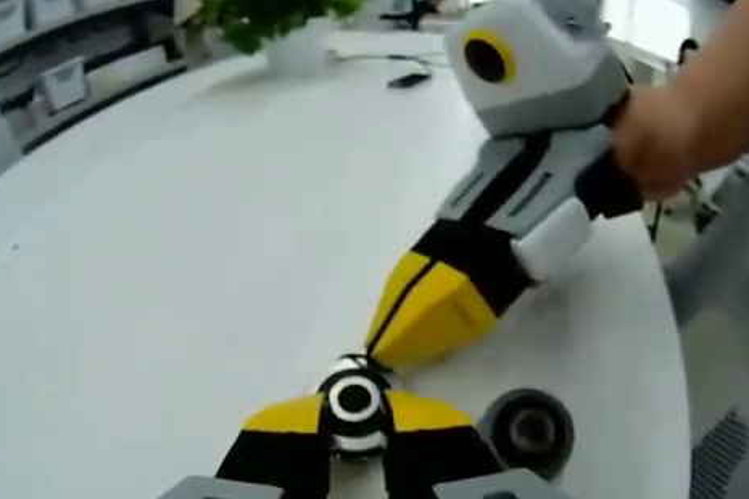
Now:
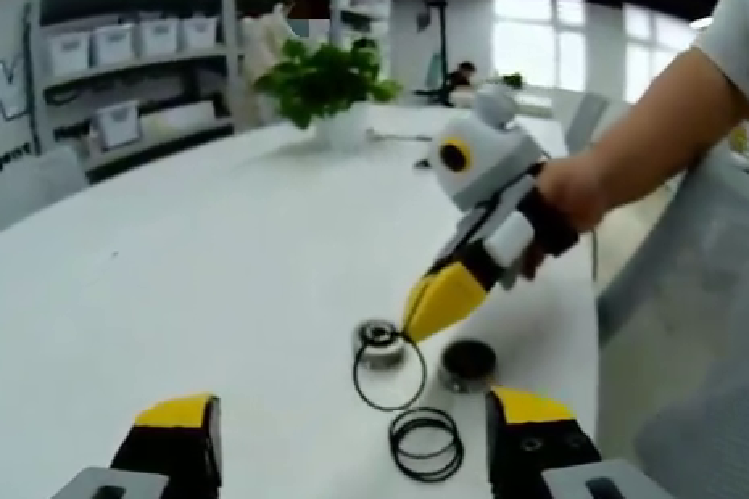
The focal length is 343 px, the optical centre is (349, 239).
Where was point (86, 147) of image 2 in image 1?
[31, 115]
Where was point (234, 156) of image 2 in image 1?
[174, 96]
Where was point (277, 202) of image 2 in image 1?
[212, 143]
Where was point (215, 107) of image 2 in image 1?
[166, 51]
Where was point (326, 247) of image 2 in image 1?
[270, 203]
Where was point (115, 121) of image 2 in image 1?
[60, 82]
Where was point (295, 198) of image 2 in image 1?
[235, 136]
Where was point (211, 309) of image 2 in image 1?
[103, 329]
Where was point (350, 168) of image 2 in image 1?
[308, 93]
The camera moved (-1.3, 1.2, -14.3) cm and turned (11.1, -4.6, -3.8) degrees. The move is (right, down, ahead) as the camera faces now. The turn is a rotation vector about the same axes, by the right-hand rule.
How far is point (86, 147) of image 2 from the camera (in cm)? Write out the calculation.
Match in image 1: (31, 115)
Lens distortion: too large to triangulate
Estimated depth ≈ 165.3 cm
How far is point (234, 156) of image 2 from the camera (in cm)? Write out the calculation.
Match in image 1: (174, 96)
Lens distortion: too large to triangulate
Estimated depth ≈ 93.7 cm
